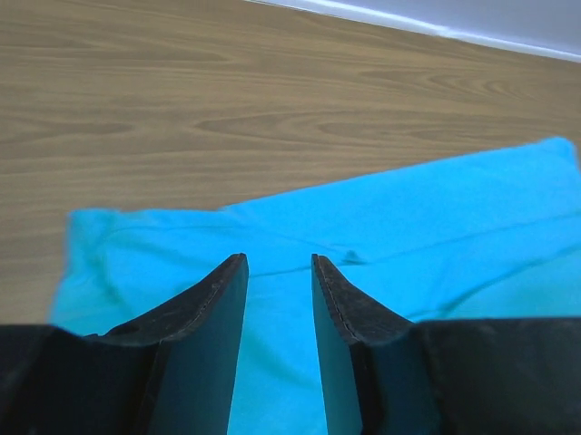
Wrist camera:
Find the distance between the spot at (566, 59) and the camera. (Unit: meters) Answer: About 0.549m from the camera.
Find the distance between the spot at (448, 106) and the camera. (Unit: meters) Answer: About 0.434m from the camera.
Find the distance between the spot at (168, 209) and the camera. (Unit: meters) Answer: About 0.291m from the camera.
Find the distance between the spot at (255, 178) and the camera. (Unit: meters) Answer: About 0.324m from the camera.
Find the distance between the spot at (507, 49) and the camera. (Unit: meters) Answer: About 0.503m from the camera.
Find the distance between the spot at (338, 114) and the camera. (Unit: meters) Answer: About 0.372m from the camera.
